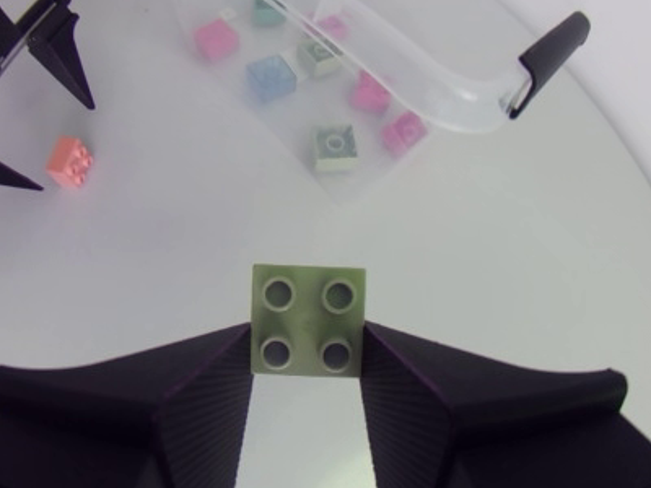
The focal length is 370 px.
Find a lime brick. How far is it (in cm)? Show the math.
Location: (311, 318)
Edge pixels: (251, 319), (364, 323)
Apparent size = √((364 − 251)² + (323 − 319)²) = 113 px
Real size ≈ 3.1 cm
Depth = focal length × real size / apparent size = 370 × 3.1 / 113 = 10.2 cm
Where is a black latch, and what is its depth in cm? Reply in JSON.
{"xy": [546, 47], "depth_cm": 11.9}
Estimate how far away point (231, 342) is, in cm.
7.9
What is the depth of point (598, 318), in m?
0.285
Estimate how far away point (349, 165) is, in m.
0.276
